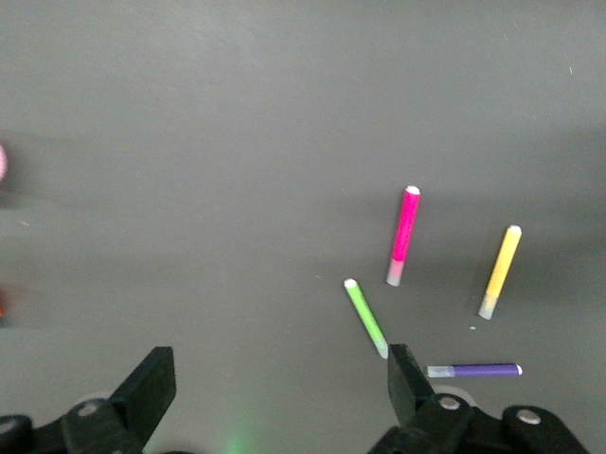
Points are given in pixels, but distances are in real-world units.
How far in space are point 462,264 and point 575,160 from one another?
17.9 cm

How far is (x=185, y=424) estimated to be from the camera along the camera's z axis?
59.6 centimetres

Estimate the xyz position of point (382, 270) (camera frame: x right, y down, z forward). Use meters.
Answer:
(0.102, 0.053, 0.491)

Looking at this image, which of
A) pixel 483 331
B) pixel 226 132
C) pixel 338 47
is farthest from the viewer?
pixel 483 331

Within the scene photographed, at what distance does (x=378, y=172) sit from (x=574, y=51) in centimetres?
24.3

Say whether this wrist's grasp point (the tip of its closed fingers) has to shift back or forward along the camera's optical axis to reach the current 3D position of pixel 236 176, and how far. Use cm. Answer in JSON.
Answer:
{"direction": "forward", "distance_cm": 29.2}

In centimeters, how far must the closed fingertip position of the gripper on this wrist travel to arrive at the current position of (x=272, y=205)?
31.9

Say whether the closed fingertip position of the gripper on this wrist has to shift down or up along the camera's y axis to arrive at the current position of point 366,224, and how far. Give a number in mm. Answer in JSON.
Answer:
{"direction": "up", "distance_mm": 71}

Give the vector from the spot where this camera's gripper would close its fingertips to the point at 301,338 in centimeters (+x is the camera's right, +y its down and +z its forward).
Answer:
(0.4, 9.3, 36.7)

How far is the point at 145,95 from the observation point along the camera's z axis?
0.43 metres

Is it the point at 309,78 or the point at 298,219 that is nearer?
the point at 309,78

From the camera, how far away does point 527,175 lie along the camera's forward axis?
44.1cm

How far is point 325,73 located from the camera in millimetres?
413

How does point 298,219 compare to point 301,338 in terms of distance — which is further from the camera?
point 301,338

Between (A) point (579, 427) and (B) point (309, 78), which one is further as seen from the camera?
(A) point (579, 427)

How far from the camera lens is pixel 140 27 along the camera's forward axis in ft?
1.33

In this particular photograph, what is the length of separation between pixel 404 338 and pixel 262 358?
21.0 centimetres

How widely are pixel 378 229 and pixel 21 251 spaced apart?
48.8 cm

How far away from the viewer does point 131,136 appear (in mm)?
445

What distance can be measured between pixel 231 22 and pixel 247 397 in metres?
0.52

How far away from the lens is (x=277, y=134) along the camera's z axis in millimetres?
437

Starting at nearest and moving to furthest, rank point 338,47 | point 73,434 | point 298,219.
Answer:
point 73,434
point 338,47
point 298,219

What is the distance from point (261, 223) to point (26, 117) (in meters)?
0.31

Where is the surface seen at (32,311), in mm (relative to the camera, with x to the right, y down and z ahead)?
(-402, 119, 535)

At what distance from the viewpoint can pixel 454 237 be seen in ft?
1.55

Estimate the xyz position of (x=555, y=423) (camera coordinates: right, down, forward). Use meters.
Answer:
(0.065, 0.050, 0.095)

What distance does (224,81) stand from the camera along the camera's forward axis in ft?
1.38
